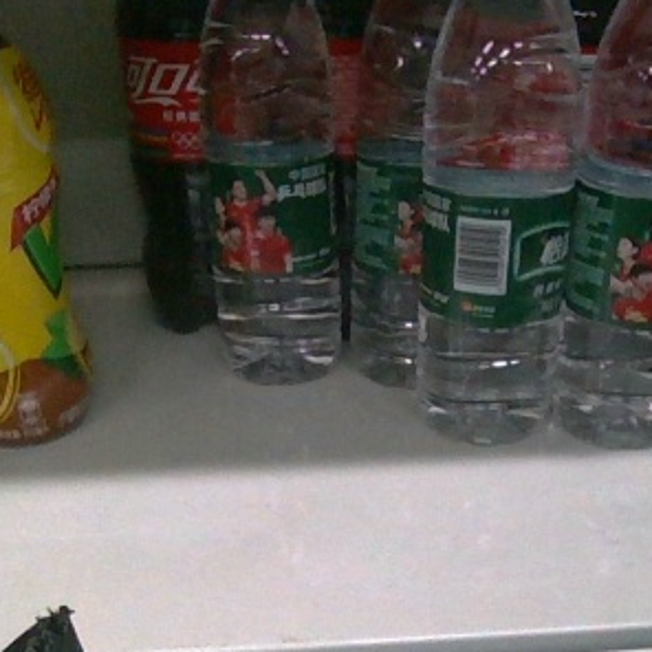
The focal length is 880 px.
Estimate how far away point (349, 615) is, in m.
0.31
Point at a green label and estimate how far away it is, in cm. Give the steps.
Pixel: (494, 267)
Endpoints: (426, 256), (565, 261)
Span in pixels = sqrt((565 - 426)**2 + (261 - 256)**2) = 139 px
Real span ~ 5.7 cm
Distance from the camera = focal length * real span / span in pixels = 880 * 5.7 / 139 = 36.1 cm
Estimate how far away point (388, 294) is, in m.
0.43
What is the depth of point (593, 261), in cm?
36.1
